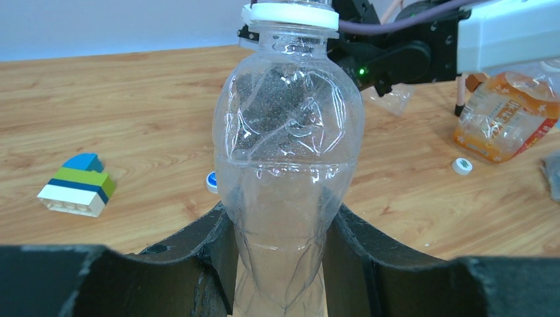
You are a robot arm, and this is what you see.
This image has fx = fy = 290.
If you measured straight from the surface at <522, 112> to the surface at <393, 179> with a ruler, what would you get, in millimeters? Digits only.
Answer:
229
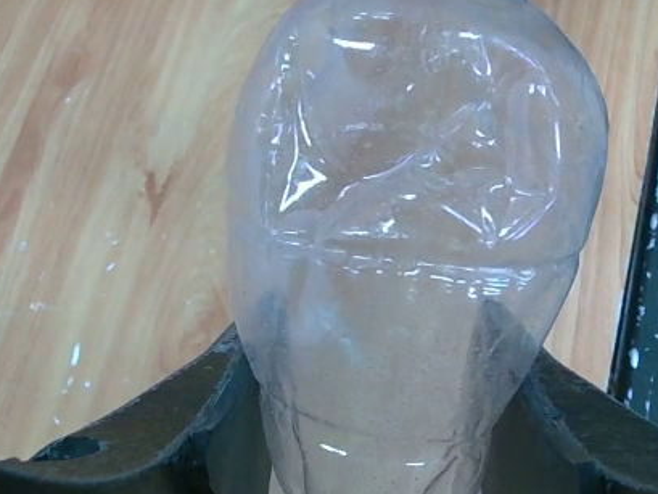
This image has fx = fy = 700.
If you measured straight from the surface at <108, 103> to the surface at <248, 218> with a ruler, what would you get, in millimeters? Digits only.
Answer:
247
